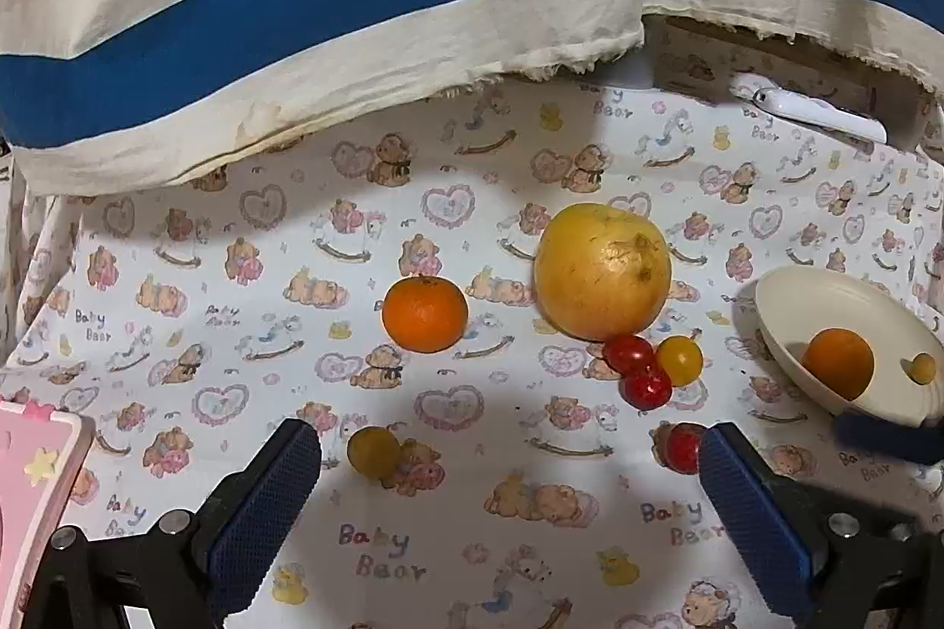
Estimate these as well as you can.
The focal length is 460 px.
Question: Quick one: the small yellow fruit at (372, 449) or the big yellow pomelo at (602, 269), which is farther out from the camera?
Answer: The big yellow pomelo

Question: The big yellow pomelo at (602, 269) width?
Answer: Approx. 8.3cm

Question: Please estimate how far the small yellow fruit at (372, 449) lies from the small red fruit at (644, 388).
Answer: Approx. 14.1cm

Question: How far into the scene is the small red fruit at (644, 388), counting from the camera?
Answer: Approx. 23.4cm

